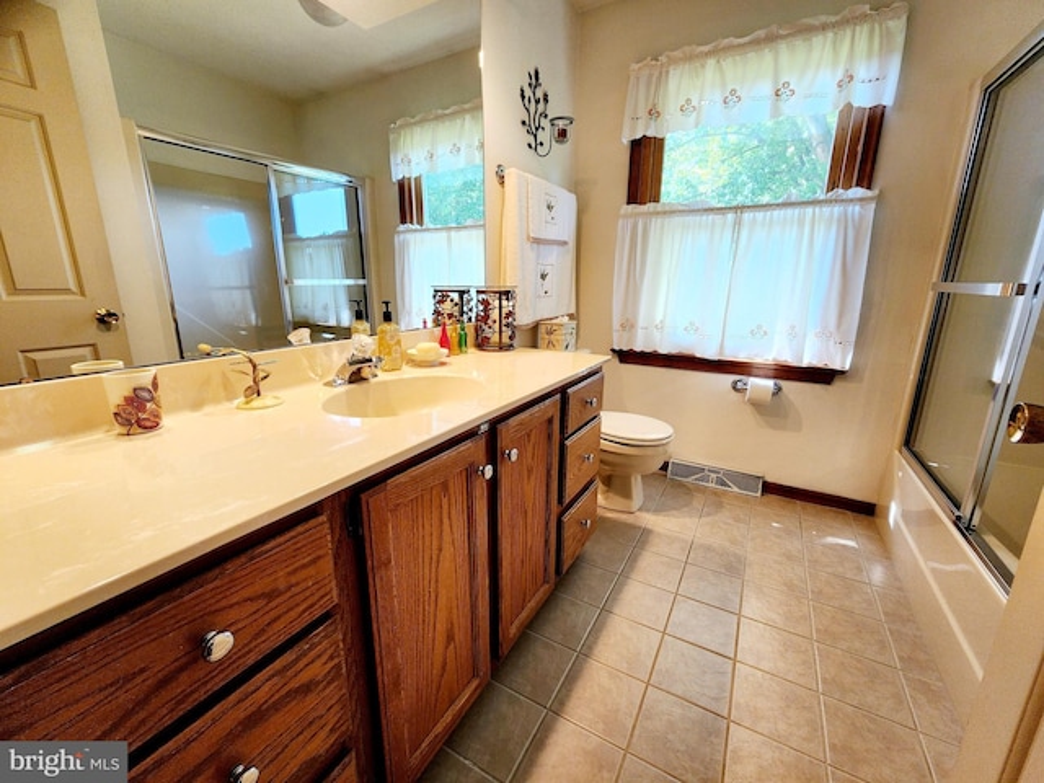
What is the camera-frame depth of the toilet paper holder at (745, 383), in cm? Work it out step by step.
Opposite edges: (730, 384), (782, 389)
Physical size across the line of sight ≈ 26.9 cm
Apparent size = √((782 − 730)² + (389 − 384)²) = 52 px
Focal length ≈ 430 px
Depth = focal length × physical size / apparent size = 430 × 26.9 / 52 = 222.4 cm
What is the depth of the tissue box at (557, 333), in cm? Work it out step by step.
Opposite edges: (537, 335), (576, 335)
Physical size across the line of sight ≈ 19.2 cm
Apparent size = 576 − 537 = 39 px
Depth = focal length × physical size / apparent size = 430 × 19.2 / 39 = 211.7 cm
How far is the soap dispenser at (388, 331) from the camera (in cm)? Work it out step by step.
Opposite edges: (386, 300), (391, 371)
Physical size across the line of sight ≈ 23.0 cm
Apparent size = √((391 − 386)² + (371 − 300)²) = 71 px
Depth = focal length × physical size / apparent size = 430 × 23.0 / 71 = 139.3 cm
